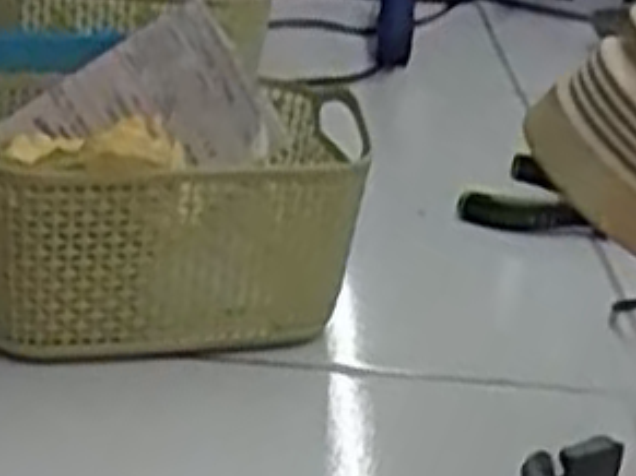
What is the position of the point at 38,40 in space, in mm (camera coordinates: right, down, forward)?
(-136, -96, 716)

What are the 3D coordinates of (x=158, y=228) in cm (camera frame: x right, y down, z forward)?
(-5.8, -0.4, 53.6)

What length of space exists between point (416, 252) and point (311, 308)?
17.7 cm

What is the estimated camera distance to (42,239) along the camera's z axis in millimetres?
524

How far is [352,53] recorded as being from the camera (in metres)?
0.932

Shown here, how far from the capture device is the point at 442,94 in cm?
91.5

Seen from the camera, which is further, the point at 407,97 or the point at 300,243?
the point at 407,97

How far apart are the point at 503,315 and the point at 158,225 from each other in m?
0.250

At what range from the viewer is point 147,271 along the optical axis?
21.43 inches

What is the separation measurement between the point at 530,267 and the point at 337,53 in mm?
294

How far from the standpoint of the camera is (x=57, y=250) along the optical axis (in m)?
0.528

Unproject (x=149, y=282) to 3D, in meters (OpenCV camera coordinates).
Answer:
(-0.063, 0.017, 0.547)

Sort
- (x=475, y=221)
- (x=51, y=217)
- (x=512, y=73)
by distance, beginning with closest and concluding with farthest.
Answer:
(x=51, y=217) < (x=475, y=221) < (x=512, y=73)

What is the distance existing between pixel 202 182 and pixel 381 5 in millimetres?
410

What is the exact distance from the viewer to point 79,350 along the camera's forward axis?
550 mm

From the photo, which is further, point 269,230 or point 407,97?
point 407,97

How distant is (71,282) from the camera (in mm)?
538

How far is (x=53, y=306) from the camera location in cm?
54.0

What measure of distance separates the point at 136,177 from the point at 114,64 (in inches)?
3.48

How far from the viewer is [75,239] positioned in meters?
0.528

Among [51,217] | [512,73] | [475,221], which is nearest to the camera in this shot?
[51,217]

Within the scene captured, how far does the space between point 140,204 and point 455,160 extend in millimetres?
409

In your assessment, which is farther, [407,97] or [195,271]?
[407,97]
